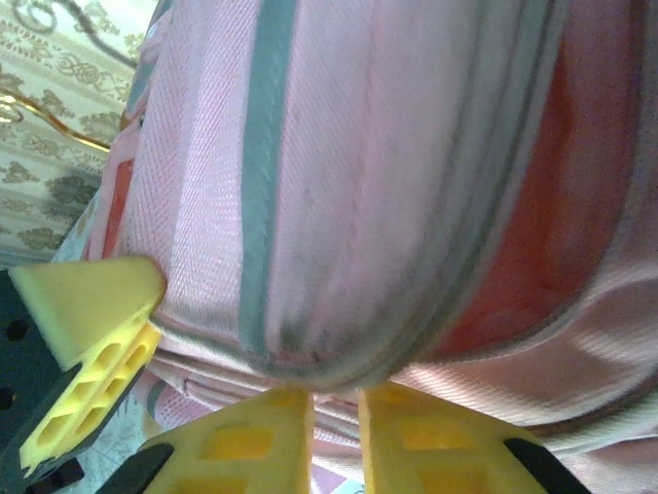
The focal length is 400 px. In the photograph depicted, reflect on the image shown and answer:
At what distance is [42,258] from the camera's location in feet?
2.43

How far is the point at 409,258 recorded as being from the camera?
86 millimetres

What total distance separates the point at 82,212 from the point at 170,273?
666 millimetres

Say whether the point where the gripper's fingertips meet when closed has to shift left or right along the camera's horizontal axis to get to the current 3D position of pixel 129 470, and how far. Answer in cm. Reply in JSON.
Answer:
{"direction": "left", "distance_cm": 3.1}

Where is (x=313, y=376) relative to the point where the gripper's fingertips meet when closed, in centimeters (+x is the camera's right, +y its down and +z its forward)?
(-0.5, -0.6, -0.2)

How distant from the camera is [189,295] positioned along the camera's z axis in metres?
0.12

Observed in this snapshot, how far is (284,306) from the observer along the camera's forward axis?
0.317 ft

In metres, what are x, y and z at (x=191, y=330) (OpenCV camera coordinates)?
(-0.041, 0.024, 0.116)

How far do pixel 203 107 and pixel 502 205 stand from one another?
0.304 ft

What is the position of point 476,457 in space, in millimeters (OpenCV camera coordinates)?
(22, 32, 60)

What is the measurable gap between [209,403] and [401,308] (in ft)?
0.27

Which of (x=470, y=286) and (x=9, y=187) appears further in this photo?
(x=9, y=187)

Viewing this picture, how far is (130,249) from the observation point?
0.14 meters

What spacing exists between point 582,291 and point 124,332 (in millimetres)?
123

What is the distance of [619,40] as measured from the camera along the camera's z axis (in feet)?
0.24

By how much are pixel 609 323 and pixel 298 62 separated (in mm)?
91

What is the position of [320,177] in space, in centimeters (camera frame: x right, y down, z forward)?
(-0.3, -1.6, 9.5)

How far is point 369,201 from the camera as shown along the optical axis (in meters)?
0.09

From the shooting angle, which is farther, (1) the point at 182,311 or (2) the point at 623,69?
(1) the point at 182,311

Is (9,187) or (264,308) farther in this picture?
(9,187)

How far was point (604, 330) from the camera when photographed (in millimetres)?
81

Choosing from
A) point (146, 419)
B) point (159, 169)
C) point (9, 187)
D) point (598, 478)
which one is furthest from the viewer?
point (9, 187)

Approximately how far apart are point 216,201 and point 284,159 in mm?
28

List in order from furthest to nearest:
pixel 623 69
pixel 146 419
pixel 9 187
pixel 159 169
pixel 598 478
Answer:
pixel 9 187 → pixel 146 419 → pixel 159 169 → pixel 598 478 → pixel 623 69

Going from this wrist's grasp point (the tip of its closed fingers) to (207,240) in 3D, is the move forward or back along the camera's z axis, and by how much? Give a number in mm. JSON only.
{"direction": "forward", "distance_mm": 23}

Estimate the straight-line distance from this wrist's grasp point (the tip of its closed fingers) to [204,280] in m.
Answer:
0.05

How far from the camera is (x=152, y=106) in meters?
0.14
